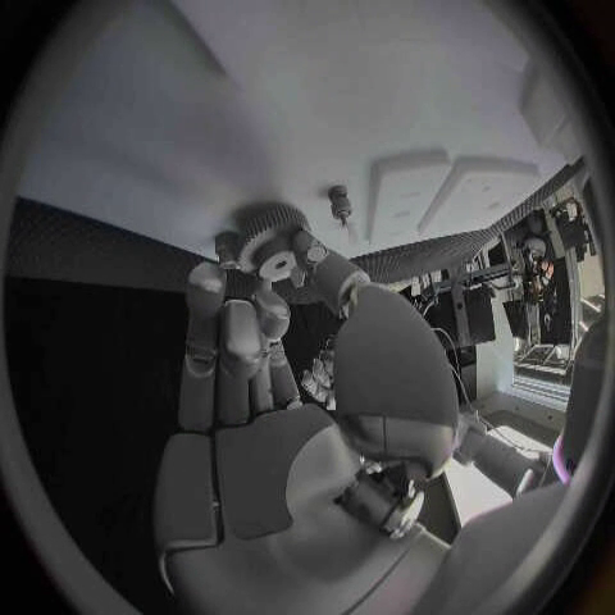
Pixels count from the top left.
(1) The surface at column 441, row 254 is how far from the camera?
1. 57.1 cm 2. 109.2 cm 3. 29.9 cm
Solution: 3
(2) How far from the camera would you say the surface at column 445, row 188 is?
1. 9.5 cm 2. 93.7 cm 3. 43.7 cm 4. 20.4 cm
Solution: 1
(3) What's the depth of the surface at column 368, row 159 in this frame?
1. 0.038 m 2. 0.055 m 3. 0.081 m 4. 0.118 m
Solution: 3
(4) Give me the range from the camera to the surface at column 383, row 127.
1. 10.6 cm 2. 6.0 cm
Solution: 2
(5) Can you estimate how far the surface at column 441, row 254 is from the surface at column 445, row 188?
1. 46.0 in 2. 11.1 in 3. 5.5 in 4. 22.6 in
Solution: 2
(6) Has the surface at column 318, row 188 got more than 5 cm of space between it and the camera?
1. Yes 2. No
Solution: 1
